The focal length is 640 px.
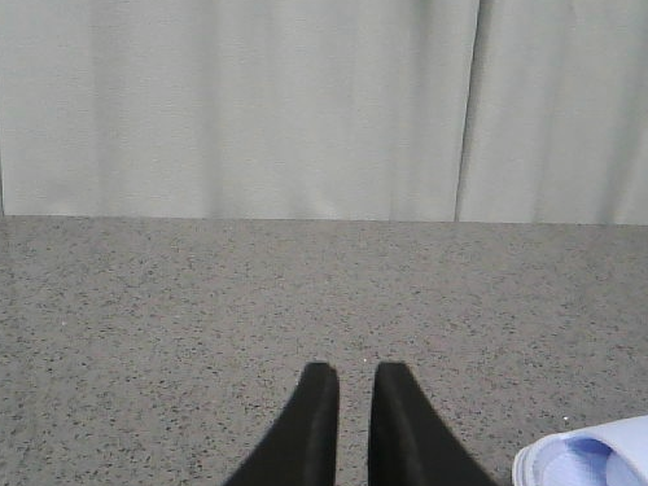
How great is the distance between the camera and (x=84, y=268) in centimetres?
50.8

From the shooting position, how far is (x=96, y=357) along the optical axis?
1.332ft

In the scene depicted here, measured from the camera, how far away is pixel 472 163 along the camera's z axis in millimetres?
642

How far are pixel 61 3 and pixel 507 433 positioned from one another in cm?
45.0

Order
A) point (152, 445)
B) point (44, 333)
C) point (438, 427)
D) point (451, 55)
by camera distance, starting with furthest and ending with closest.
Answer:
point (451, 55) > point (44, 333) > point (152, 445) > point (438, 427)

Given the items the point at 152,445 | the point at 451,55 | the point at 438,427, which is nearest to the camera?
the point at 438,427

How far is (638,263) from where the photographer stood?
610 millimetres

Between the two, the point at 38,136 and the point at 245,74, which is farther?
the point at 245,74

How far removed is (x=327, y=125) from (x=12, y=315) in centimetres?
31.1

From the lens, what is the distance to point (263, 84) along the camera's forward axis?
23.35 inches

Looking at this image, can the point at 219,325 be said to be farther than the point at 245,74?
No

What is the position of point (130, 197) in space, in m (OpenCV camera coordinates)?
(-0.177, -0.042, 0.598)

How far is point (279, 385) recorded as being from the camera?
1.292 ft

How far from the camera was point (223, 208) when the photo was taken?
62.9 centimetres

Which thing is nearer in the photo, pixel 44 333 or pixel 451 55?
pixel 44 333

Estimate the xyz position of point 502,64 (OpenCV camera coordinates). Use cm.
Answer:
(17.0, -17.1, 60.1)

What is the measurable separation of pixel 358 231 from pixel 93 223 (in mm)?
242

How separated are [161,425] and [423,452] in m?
0.298

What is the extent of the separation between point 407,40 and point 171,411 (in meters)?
0.399

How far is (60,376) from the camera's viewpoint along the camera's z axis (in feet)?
1.268

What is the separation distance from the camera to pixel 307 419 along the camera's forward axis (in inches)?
3.61

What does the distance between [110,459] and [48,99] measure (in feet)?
1.089

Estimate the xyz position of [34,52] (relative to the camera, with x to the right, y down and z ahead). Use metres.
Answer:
(-0.229, -0.152, 0.522)
